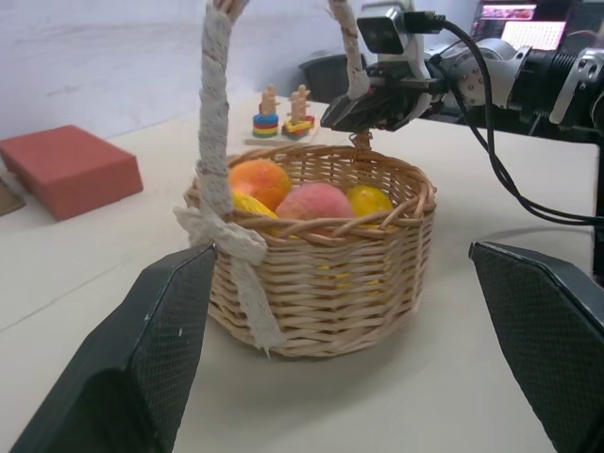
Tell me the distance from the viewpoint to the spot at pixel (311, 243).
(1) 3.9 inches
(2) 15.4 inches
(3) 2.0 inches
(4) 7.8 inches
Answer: 4
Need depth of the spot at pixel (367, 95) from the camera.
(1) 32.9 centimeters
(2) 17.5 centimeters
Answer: 1
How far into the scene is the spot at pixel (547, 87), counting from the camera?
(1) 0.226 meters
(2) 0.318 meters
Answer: 2
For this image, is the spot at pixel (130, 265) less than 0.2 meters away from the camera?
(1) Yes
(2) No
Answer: 2
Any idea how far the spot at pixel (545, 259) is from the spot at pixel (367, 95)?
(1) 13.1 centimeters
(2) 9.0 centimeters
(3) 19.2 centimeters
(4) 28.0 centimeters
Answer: 4
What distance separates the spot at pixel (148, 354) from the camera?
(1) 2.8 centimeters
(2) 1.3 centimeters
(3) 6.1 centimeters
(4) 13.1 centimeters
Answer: 3
